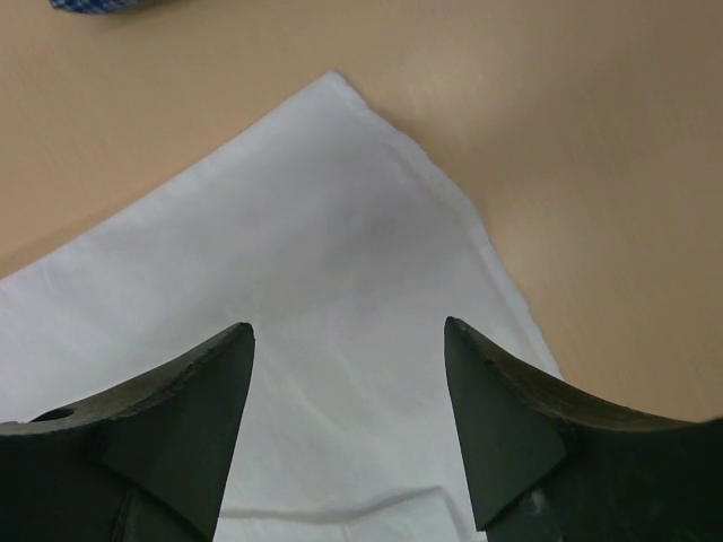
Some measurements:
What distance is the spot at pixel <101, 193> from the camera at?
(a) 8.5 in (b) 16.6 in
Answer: (a)
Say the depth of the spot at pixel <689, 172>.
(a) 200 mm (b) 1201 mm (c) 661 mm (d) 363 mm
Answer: (a)
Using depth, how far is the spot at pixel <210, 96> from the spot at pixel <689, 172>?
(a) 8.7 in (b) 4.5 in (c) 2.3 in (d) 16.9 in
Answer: (a)
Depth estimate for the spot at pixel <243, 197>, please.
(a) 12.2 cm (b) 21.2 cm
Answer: (b)
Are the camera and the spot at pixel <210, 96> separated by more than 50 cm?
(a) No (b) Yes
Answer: (a)
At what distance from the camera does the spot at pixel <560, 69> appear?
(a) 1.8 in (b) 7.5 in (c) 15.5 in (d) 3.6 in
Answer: (b)
